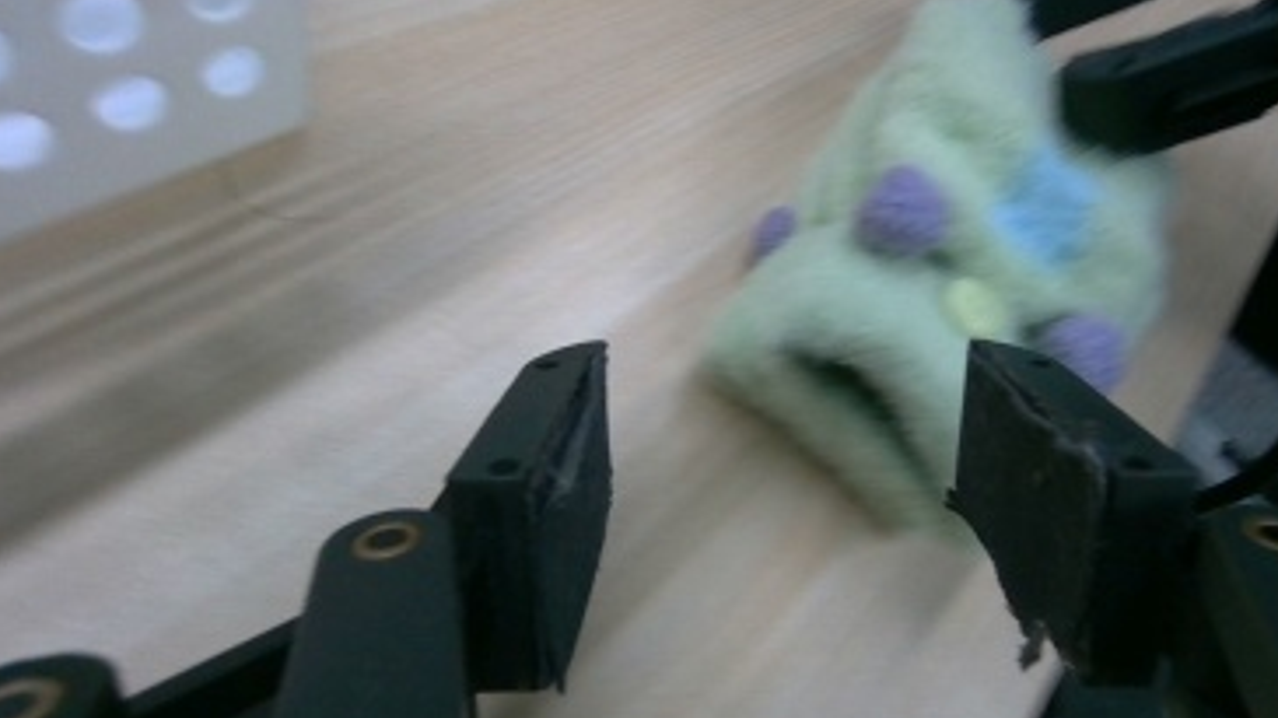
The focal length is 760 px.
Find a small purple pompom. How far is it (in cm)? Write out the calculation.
Location: (905, 211)
Opposite edges: (859, 210), (947, 210)
Apparent size = 947 − 859 = 88 px
Real size ≈ 1.5 cm
Distance from the camera = focal length × real size ÷ apparent size = 760 × 1.5 ÷ 88 = 13.0 cm
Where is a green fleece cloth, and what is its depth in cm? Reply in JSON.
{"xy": [968, 229], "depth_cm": 13.4}
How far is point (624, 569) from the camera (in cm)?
12.7
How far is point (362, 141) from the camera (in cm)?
14.7
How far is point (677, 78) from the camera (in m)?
0.190
